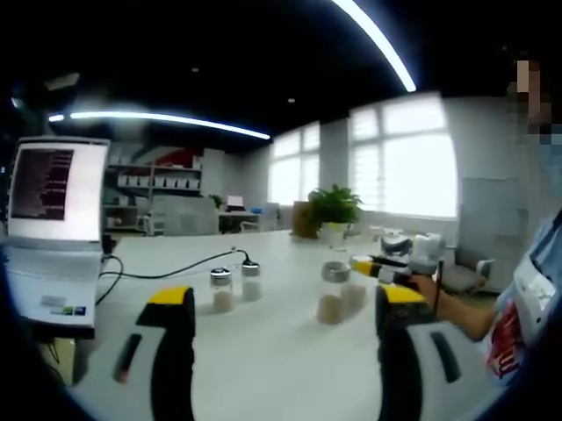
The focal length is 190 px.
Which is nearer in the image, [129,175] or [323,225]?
[323,225]

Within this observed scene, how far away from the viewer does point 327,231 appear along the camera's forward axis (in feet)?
3.59

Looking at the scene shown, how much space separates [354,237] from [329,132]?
2.43 m

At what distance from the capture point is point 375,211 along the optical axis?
2.44 meters

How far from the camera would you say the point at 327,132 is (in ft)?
10.36

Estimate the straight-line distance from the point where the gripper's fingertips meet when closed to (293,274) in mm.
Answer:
495

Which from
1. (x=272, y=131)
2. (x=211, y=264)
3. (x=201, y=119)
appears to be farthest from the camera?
(x=272, y=131)

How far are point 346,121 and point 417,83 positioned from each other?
1.48 meters

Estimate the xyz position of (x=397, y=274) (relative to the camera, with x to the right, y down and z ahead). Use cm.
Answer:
(21.5, 13.0, 28.8)

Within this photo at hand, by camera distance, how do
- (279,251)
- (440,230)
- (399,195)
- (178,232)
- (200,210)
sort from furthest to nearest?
(399,195), (440,230), (200,210), (178,232), (279,251)

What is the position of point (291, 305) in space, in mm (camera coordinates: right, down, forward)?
(13, 231, 388)

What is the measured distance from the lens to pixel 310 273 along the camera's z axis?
60.7 centimetres

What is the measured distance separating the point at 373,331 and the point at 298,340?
0.15 metres

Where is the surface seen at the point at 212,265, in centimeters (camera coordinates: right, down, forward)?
(-26.8, 20.9, 60.5)

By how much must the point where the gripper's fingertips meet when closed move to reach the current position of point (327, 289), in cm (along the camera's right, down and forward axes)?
(8.0, 10.4, 18.9)

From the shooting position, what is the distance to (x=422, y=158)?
1879 millimetres

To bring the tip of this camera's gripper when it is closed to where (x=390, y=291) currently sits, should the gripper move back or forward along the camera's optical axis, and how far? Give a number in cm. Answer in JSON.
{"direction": "back", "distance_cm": 3.5}

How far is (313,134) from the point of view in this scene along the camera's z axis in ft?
11.54

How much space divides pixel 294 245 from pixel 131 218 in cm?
476.6

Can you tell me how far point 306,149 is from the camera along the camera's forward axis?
12.129ft

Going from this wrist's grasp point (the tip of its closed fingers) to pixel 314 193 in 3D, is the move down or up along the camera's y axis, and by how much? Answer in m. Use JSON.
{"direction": "up", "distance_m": 0.145}

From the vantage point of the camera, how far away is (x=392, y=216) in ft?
7.34

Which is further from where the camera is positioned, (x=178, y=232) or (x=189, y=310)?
(x=178, y=232)

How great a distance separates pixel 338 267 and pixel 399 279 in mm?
128

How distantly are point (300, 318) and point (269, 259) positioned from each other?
0.43 meters

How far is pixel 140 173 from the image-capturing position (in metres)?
3.70
